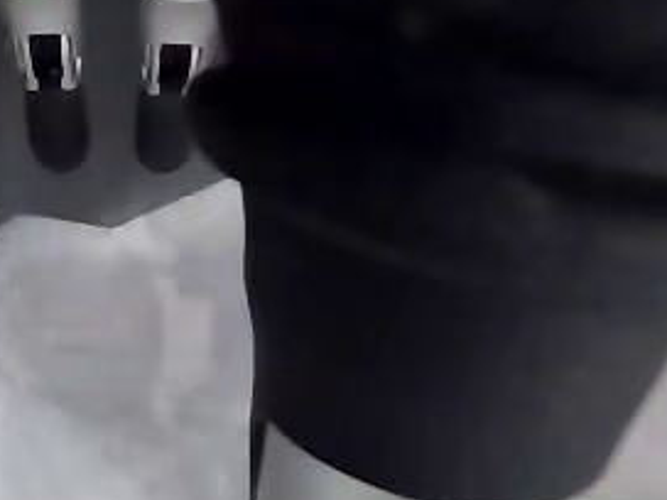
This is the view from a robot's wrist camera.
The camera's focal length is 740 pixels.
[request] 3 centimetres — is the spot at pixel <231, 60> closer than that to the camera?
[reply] No
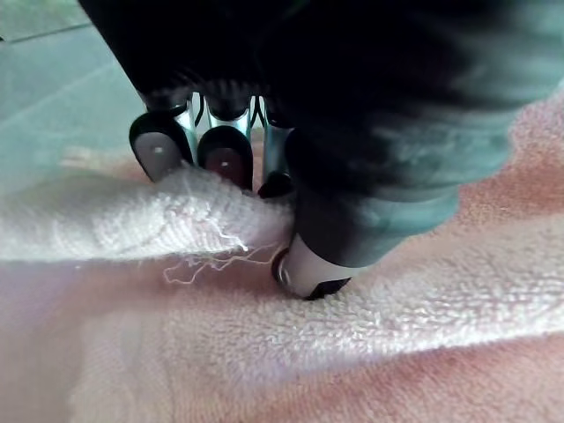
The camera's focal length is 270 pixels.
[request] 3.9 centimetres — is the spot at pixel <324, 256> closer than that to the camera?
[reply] No
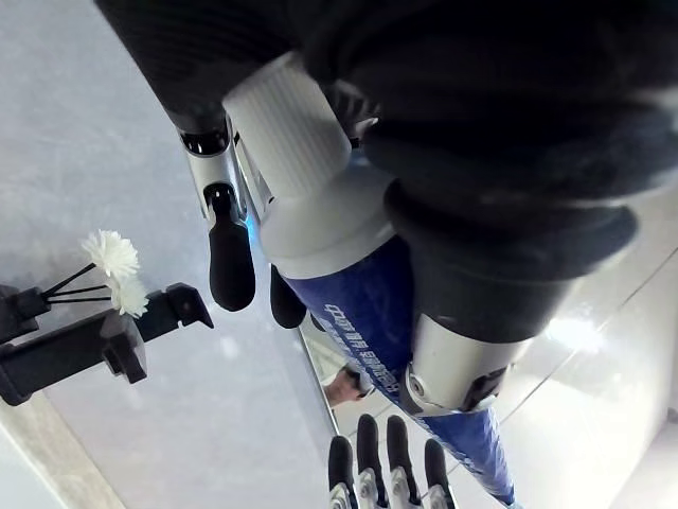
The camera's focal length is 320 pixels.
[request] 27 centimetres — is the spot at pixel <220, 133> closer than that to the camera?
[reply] Yes
